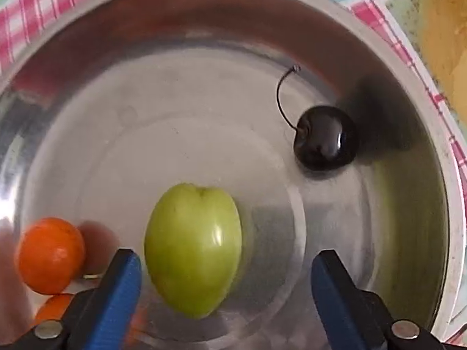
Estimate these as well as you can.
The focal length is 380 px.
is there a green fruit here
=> Yes.
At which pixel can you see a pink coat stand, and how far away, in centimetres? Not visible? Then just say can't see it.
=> can't see it
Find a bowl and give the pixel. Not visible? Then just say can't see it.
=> <21, 107>
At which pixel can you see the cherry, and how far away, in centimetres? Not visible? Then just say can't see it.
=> <323, 138>, 14 cm
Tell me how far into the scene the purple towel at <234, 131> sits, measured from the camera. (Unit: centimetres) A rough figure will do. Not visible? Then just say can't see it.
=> can't see it
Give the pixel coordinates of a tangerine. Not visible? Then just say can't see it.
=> <51, 253>
